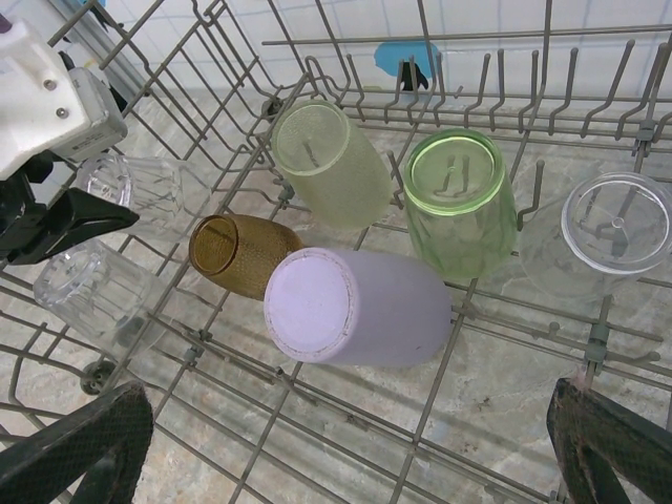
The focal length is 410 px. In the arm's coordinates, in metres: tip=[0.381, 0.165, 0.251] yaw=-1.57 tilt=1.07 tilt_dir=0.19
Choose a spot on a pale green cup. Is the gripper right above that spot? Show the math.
Pale green cup: pixel (327, 164)
Where the gripper would land: (462, 483)
Gap right in the image ≈ -0.050 m
Gap up in the image ≈ 0.190 m
Image right, in the arm's axes = (cos(yaw), sin(yaw)) = (cos(-1.57), sin(-1.57)) = (0.001, -1.000)
Image up, in the arm's axes = (-sin(yaw), cos(yaw)) = (1.000, 0.001)
Move = gap right * image right + gap up * image up = -0.050 * (0.001, -1.000) + 0.190 * (1.000, 0.001) = (0.190, 0.050) m
New position = tip + move = (0.381, 0.165) + (0.190, 0.050) = (0.571, 0.215) m
Length of the move = sqrt(0.190^2 + 0.050^2) = 0.196 m
Lined up (within 0.02 m)? 0.196 >= 0.02, so no
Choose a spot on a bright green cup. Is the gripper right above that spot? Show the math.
Bright green cup: pixel (461, 198)
Where the gripper would land: (462, 483)
Gap right in the image ≈ 0.035 m
Gap up in the image ≈ 0.145 m
Image right, in the arm's axes = (cos(yaw), sin(yaw)) = (cos(-1.57), sin(-1.57)) = (0.001, -1.000)
Image up, in the arm's axes = (-sin(yaw), cos(yaw)) = (1.000, 0.001)
Move = gap right * image right + gap up * image up = 0.035 * (0.001, -1.000) + 0.145 * (1.000, 0.001) = (0.145, -0.035) m
New position = tip + move = (0.381, 0.165) + (0.145, -0.035) = (0.526, 0.130) m
Length of the move = sqrt(0.145^2 + (-0.035)^2) = 0.149 m
Lined up (within 0.02 m)? 0.149 >= 0.02, so no
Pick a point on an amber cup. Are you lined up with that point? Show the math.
Amber cup: pixel (242, 252)
Where the gripper would land: (462, 483)
Gap right in the image ≈ -0.132 m
Gap up in the image ≈ 0.152 m
Image right, in the arm's axes = (cos(yaw), sin(yaw)) = (cos(-1.57), sin(-1.57)) = (0.001, -1.000)
Image up, in the arm's axes = (-sin(yaw), cos(yaw)) = (1.000, 0.001)
Move = gap right * image right + gap up * image up = -0.132 * (0.001, -1.000) + 0.152 * (1.000, 0.001) = (0.152, 0.132) m
New position = tip + move = (0.381, 0.165) + (0.152, 0.132) = (0.533, 0.297) m
Length of the move = sqrt(0.152^2 + 0.132^2) = 0.201 m
Lined up (within 0.02 m)? 0.201 >= 0.02, so no
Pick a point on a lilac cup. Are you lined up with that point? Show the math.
Lilac cup: pixel (358, 305)
Where the gripper would land: (462, 483)
Gap right in the image ≈ -0.026 m
Gap up in the image ≈ 0.071 m
Image right, in the arm's axes = (cos(yaw), sin(yaw)) = (cos(-1.57), sin(-1.57)) = (0.001, -1.000)
Image up, in the arm's axes = (-sin(yaw), cos(yaw)) = (1.000, 0.001)
Move = gap right * image right + gap up * image up = -0.026 * (0.001, -1.000) + 0.071 * (1.000, 0.001) = (0.071, 0.026) m
New position = tip + move = (0.381, 0.165) + (0.071, 0.026) = (0.452, 0.191) m
Length of the move = sqrt(0.071^2 + 0.026^2) = 0.076 m
Lined up (within 0.02 m)? 0.076 >= 0.02, so no
